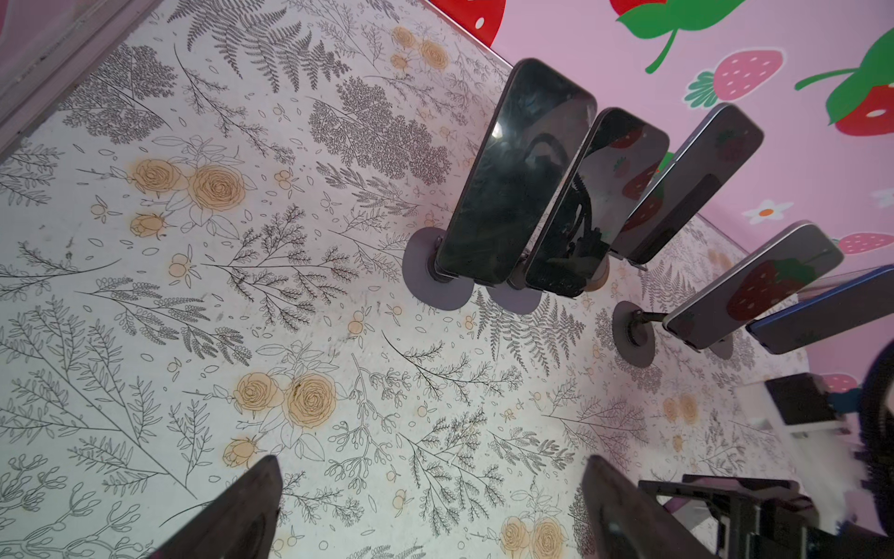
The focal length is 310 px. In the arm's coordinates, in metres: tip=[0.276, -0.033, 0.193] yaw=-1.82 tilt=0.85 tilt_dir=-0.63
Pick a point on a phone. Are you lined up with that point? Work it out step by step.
Phone: at (545, 113)
Going straight down, the gripper lands at: (340, 428)
Error right in the picture ≈ 0.095 m
Error up in the picture ≈ 0.192 m
Picture right, in the arm's axes = (cos(yaw), sin(yaw)) = (cos(-1.82), sin(-1.82)) = (-0.247, -0.969)
Picture up, in the arm's axes = (-sin(yaw), cos(yaw)) = (0.969, -0.247)
Move = error right × picture right + error up × picture up = 0.095 × (-0.247, -0.969) + 0.192 × (0.969, -0.247) = (0.163, -0.139) m
Goal = tip + move = (0.276, -0.033) + (0.163, -0.139) = (0.439, -0.172) m
Length of the move = √(0.163² + (-0.139)²) = 0.214 m
Lined up (within 0.02 m)? 0.214 ≥ 0.02, so no
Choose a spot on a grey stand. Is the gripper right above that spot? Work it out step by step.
Grey stand: at (445, 292)
Going straight down, the gripper lands at: (340, 428)
Error right in the picture ≈ 0.094 m
Error up in the picture ≈ 0.119 m
Picture right, in the arm's axes = (cos(yaw), sin(yaw)) = (cos(-1.82), sin(-1.82)) = (-0.247, -0.969)
Picture up, in the arm's axes = (-sin(yaw), cos(yaw)) = (0.969, -0.247)
Move = error right × picture right + error up × picture up = 0.094 × (-0.247, -0.969) + 0.119 × (0.969, -0.247) = (0.092, -0.120) m
Goal = tip + move = (0.276, -0.033) + (0.092, -0.120) = (0.368, -0.153) m
Length of the move = √(0.092² + (-0.120)²) = 0.151 m
Lined up (within 0.02 m)? 0.151 ≥ 0.02, so no
